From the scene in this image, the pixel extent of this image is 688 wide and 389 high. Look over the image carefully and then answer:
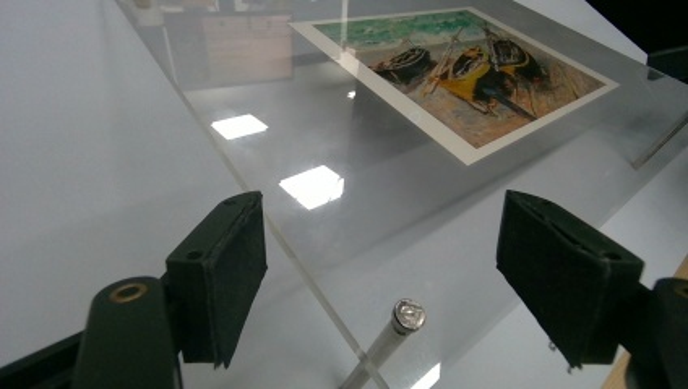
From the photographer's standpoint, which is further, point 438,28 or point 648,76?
point 648,76

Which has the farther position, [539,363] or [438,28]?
[438,28]

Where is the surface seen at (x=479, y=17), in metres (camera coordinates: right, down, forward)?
(0.107, -0.142, 0.278)

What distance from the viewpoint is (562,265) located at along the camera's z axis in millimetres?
74

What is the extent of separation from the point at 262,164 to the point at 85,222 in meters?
0.075

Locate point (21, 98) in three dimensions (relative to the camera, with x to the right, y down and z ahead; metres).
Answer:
(-0.138, -0.041, 0.149)

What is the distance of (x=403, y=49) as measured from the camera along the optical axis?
20.3 centimetres

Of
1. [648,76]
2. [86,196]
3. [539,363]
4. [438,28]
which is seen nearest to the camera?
[86,196]

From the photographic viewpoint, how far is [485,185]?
8.63 inches

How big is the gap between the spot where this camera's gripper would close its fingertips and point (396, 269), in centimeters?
6.3

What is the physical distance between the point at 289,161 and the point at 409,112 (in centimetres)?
6.4

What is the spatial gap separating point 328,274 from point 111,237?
0.285ft

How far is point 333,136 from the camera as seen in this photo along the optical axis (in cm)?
19.7

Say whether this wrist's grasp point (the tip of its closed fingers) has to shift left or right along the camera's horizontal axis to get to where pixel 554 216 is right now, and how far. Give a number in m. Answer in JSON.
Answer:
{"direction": "right", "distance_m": 0.039}

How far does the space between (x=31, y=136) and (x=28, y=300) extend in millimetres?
69

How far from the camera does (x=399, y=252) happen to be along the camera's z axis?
0.569 ft

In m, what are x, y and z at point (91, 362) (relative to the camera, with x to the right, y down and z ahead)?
(-0.032, 0.021, 0.044)

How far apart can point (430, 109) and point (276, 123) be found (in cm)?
8.1

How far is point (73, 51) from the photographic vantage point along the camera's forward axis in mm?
169

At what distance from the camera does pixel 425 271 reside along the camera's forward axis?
0.173 m

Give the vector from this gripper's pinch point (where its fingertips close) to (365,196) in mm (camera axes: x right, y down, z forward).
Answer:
(2, -6, 70)

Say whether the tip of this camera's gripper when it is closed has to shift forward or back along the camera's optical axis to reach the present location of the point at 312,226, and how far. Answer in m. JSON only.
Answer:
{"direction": "forward", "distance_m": 0.051}

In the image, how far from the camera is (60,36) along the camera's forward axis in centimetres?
17.1

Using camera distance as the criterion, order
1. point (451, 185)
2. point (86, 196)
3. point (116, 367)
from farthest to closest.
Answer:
1. point (451, 185)
2. point (86, 196)
3. point (116, 367)

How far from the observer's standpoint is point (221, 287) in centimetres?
6.6

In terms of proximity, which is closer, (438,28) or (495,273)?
(495,273)

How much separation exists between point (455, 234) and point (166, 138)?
0.502ft
